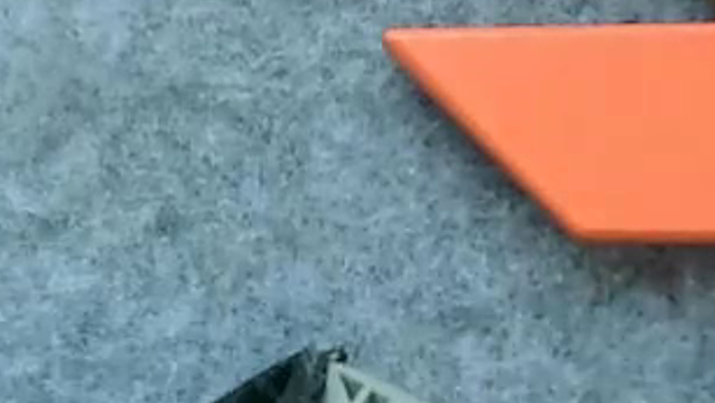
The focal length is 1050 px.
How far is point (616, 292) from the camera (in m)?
0.130
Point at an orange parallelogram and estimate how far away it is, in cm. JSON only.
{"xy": [695, 133], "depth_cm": 12.0}
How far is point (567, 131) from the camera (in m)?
0.123
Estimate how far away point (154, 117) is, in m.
0.140
